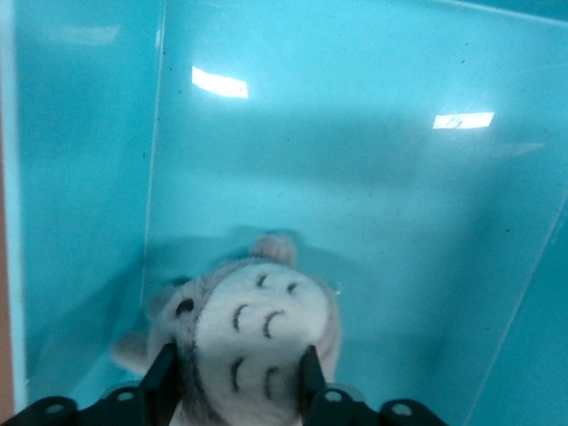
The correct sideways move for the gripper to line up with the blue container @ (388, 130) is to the right.
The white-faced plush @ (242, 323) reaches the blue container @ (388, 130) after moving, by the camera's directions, 7.2 cm to the right, 8.8 cm up and 3.8 cm forward.
